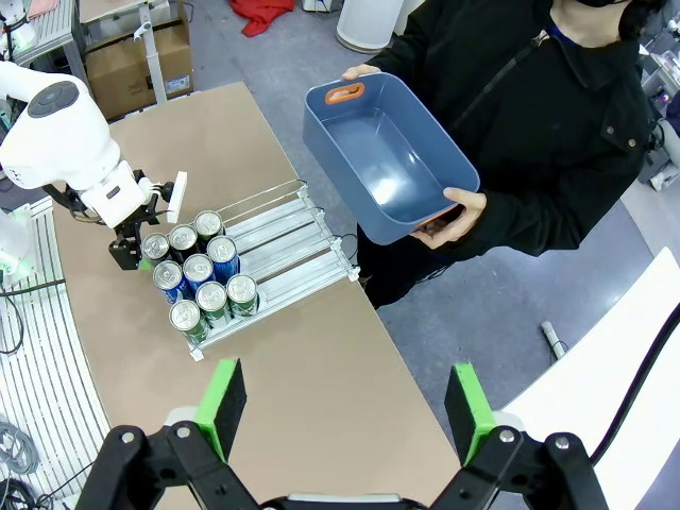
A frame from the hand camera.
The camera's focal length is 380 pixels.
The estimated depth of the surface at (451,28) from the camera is 580 millimeters.
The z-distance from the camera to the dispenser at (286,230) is 828 millimeters.
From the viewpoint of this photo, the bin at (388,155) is 692 millimeters away.
